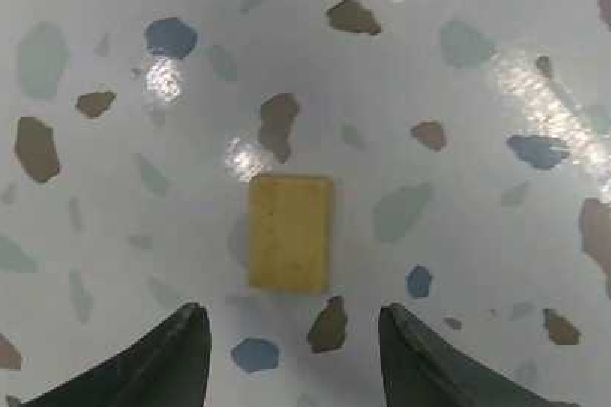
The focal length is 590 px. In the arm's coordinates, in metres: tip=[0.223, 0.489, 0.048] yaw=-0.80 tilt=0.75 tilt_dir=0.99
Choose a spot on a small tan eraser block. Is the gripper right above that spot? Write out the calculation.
Small tan eraser block: pixel (290, 206)
Where the gripper would land: (306, 299)
Gap right in the picture: about -0.005 m
Gap up in the picture: about 0.027 m
Picture right, in the arm's axes = (cos(yaw), sin(yaw)) = (cos(-0.80), sin(-0.80)) = (0.697, -0.717)
Picture up, in the arm's axes = (-sin(yaw), cos(yaw)) = (0.717, 0.697)
Move = gap right * picture right + gap up * picture up = -0.005 * (0.697, -0.717) + 0.027 * (0.717, 0.697) = (0.016, 0.022) m
Goal = tip + move = (0.223, 0.489) + (0.016, 0.022) = (0.239, 0.511) m
Distance to move = sqrt(0.016^2 + 0.022^2) = 0.027 m
Lined up (within 0.02 m)? 0.027 >= 0.02, so no
